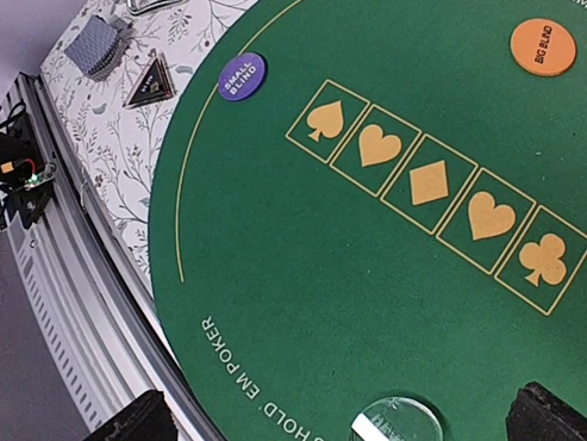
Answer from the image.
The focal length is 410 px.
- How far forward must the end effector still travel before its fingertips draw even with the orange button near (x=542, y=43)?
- 21.4 cm
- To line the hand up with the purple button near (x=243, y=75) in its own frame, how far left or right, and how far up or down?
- Left: 7.9 cm, then up: 4.9 cm
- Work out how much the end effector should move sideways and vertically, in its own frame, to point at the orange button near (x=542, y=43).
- Right: 14.8 cm, then up: 8.8 cm
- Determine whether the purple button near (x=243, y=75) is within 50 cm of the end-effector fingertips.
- Yes
